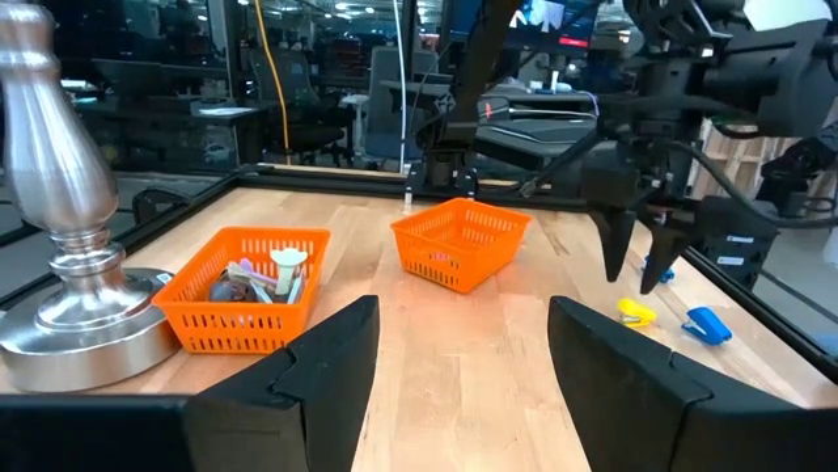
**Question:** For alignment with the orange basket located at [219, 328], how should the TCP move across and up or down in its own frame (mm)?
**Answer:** The in-plane displacement from the gripper axis to the orange basket located at [219, 328] amounts to 171mm left and 123mm down.

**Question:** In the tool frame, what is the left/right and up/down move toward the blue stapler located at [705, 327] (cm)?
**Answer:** To line the gripper up with the blue stapler located at [705, 327] in its own frame, it should move 26.9cm right and 16.8cm down.

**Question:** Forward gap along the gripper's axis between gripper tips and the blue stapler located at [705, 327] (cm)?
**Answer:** Around 26.7cm to go.

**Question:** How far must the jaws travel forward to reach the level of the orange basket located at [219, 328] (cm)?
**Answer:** 19.1cm along the approach axis.

